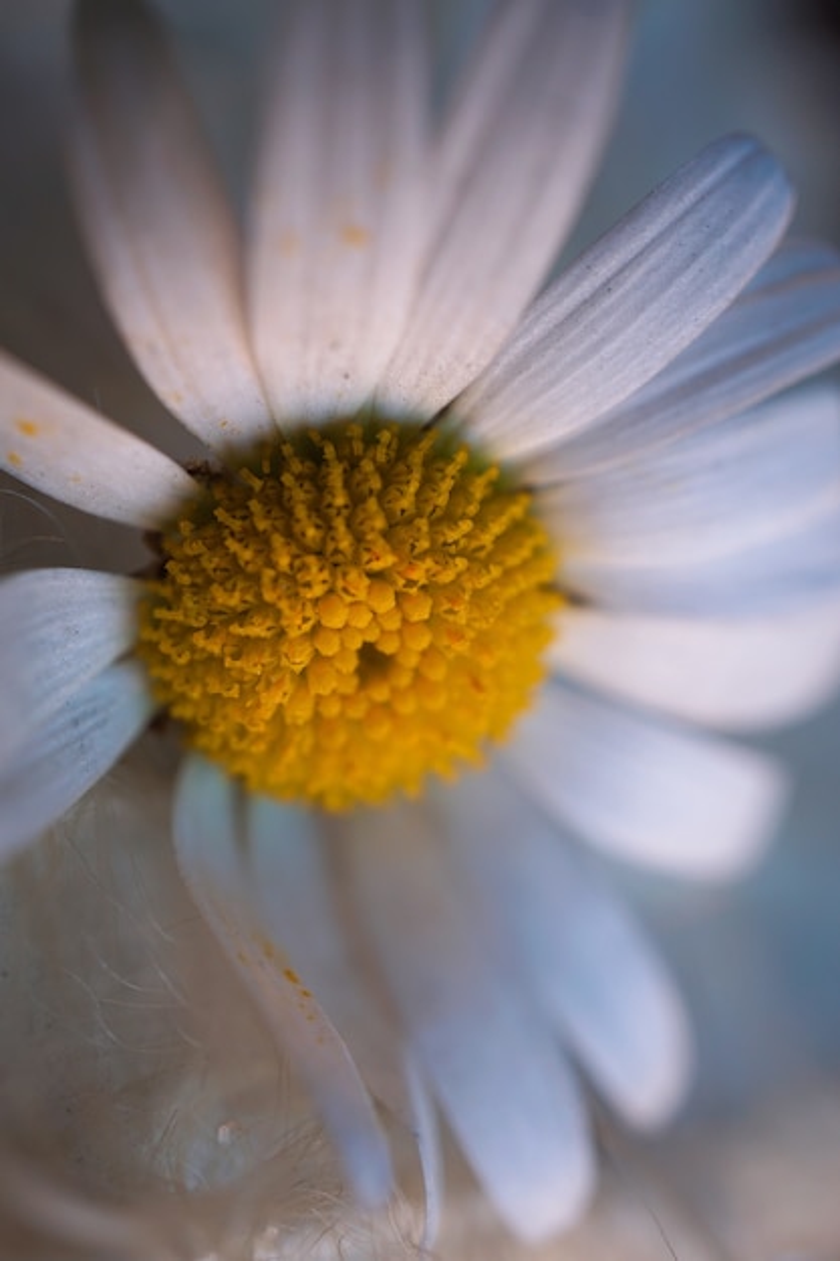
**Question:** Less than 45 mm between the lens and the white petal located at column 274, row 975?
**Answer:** nope

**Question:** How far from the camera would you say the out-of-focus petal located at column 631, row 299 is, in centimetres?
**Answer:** 6.1

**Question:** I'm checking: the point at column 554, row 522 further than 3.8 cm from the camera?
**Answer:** yep

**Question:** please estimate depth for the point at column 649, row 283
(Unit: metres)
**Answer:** 0.061

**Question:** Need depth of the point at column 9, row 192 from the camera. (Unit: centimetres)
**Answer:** 6.7

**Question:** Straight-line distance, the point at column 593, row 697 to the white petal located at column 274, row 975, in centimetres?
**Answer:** 2.1

